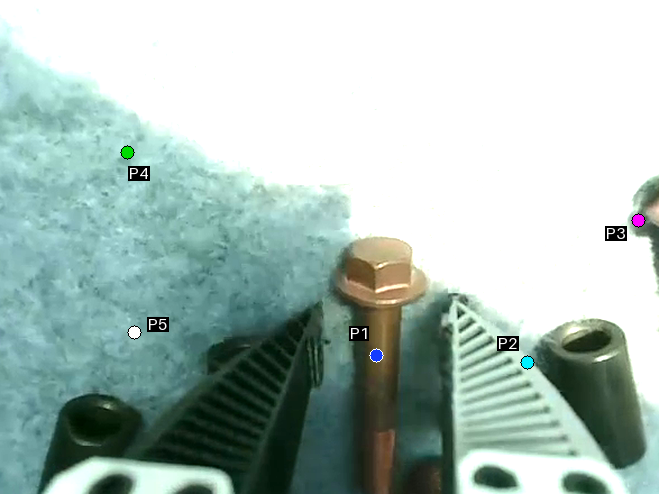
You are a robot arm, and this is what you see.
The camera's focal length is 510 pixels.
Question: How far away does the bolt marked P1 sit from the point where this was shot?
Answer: Looks like 11.8 centimetres.

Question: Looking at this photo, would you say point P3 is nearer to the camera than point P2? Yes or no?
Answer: No.

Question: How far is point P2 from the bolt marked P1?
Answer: roughly 3.4 centimetres

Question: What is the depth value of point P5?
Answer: Close to 12.3 centimetres.

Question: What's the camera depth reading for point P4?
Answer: 11.1 centimetres, roughly.

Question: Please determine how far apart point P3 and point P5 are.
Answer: Roughly 12.4 centimetres in a straight line.

